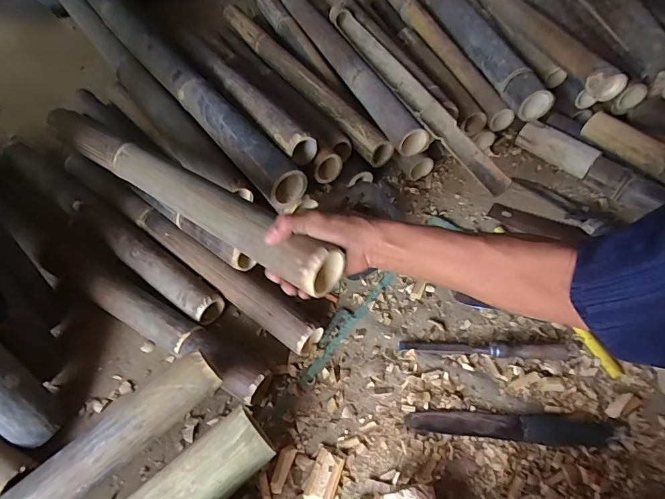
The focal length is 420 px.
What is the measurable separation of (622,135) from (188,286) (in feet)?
2.604

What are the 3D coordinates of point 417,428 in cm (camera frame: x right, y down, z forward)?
(11.8, 24.6, 58.1)

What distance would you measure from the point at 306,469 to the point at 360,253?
309mm

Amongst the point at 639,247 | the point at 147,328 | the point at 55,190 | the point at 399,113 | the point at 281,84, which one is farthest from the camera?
the point at 281,84

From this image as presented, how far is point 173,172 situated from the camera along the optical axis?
57.9cm

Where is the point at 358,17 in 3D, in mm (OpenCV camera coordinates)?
(62, -541, 986)

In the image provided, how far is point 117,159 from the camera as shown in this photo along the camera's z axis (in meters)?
0.631

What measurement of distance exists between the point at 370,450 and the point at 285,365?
174 mm

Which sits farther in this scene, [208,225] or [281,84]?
[281,84]

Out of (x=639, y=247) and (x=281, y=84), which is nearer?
(x=639, y=247)

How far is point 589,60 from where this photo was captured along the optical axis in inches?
29.02

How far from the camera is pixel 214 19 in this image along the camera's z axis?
4.773ft

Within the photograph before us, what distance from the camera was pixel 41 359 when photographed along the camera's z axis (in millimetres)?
622

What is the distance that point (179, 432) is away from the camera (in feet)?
1.989

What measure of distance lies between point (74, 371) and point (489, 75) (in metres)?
0.928

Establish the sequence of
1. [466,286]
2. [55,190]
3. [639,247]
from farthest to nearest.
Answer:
[55,190]
[466,286]
[639,247]

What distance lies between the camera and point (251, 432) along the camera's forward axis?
0.506 m

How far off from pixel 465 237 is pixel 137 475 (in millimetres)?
537

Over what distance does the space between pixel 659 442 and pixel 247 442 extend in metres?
0.533

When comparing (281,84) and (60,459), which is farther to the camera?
(281,84)

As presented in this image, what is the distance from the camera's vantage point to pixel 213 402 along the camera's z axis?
632 millimetres

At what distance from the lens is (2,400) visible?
546 millimetres

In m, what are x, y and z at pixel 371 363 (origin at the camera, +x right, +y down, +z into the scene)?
(0.059, 0.172, 0.636)
